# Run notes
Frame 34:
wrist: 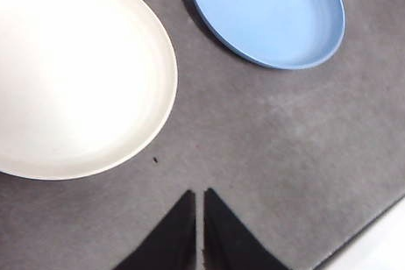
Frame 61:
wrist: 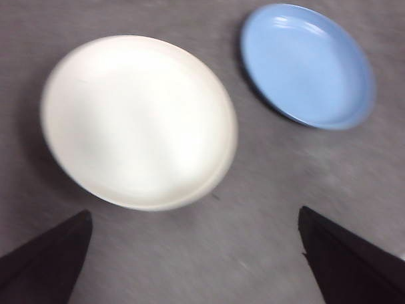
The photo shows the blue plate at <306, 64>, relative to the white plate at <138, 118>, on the right.
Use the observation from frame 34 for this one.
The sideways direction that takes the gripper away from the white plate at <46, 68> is right.
